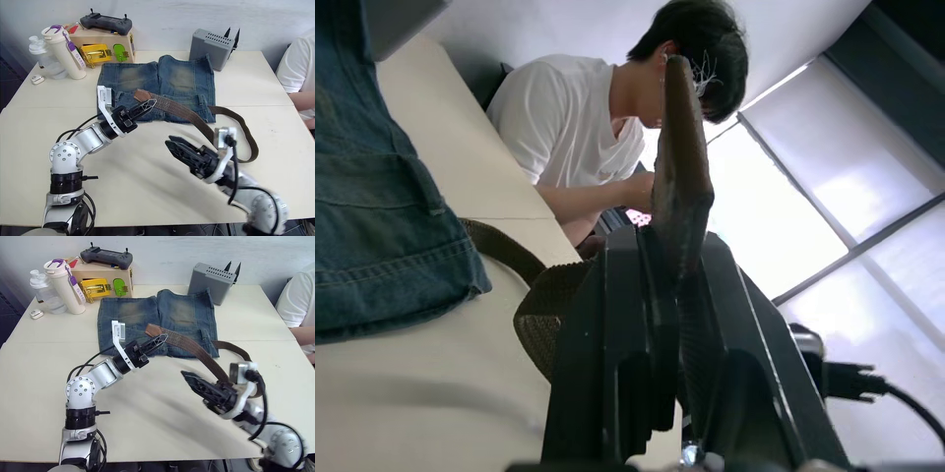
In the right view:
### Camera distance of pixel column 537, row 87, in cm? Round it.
~76 cm

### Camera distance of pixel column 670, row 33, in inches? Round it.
~32 in

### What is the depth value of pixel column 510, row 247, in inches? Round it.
~15 in

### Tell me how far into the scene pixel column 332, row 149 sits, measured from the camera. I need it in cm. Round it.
~25 cm

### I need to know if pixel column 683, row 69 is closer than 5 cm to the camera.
no

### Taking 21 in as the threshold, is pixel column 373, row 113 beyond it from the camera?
no

